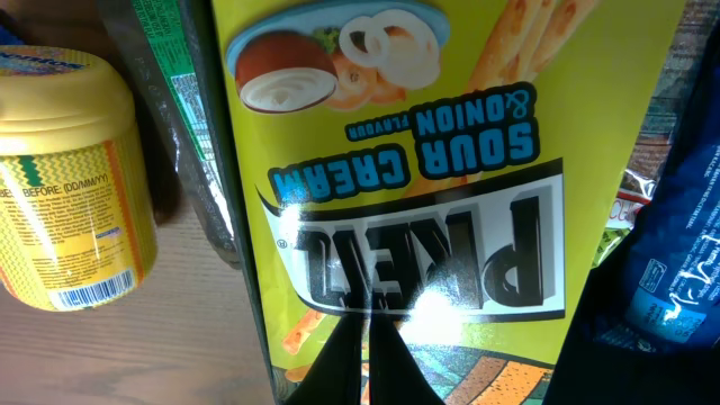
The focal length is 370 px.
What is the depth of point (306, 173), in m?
0.08
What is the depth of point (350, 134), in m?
0.07
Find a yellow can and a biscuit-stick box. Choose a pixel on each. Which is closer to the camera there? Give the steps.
Yellow can: pixel (79, 248), depth ≈ 13.1 cm
Biscuit-stick box: pixel (439, 116), depth ≈ 6.7 cm
Comparison: 6.7 < 13.1
Closer: biscuit-stick box
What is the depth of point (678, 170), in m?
0.13
